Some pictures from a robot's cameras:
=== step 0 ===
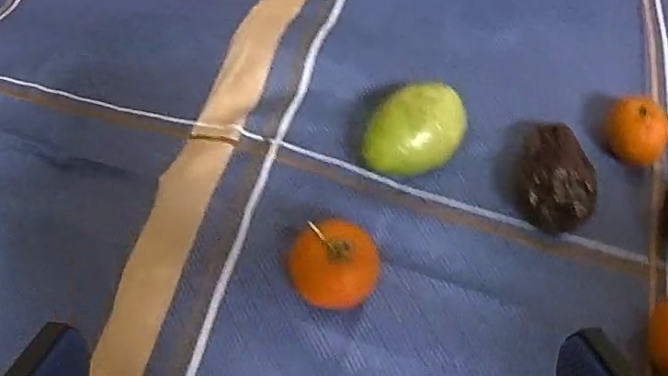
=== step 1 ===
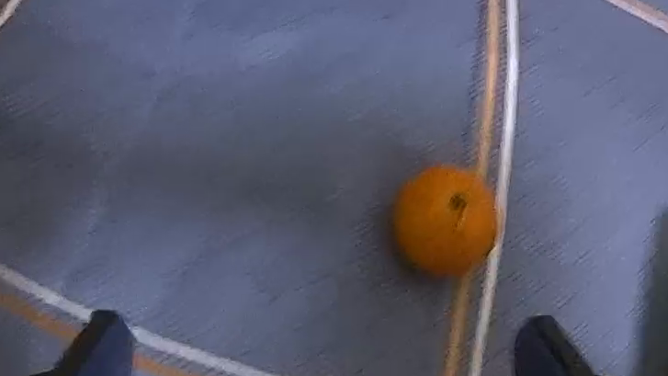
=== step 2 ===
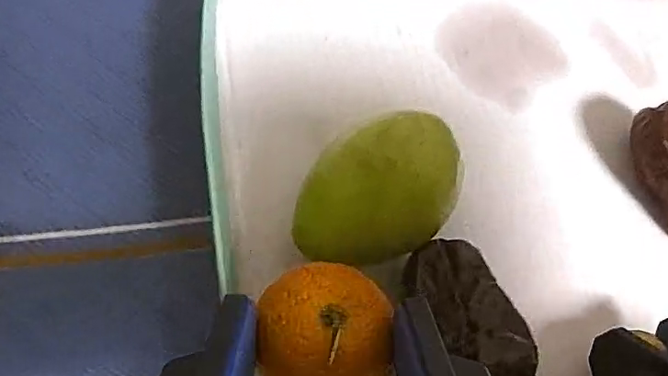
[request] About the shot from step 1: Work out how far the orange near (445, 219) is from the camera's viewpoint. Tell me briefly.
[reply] Around 6.8 inches.
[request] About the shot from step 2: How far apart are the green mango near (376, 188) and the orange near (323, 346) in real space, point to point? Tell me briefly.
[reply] About 1.8 inches.
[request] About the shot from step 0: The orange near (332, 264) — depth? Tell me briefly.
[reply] 8.3 inches or so.
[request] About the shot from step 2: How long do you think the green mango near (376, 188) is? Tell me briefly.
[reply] close to 2.0 inches
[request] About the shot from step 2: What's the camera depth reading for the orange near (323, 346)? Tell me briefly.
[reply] Looks like 4.6 inches.
